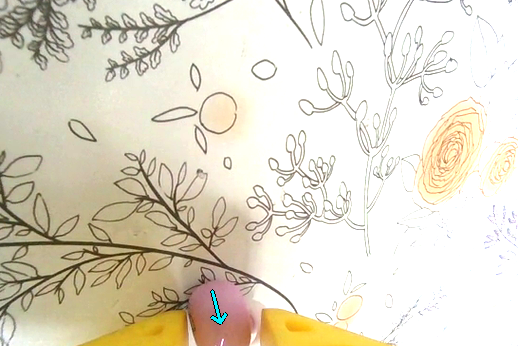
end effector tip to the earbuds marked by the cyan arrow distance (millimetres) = 7
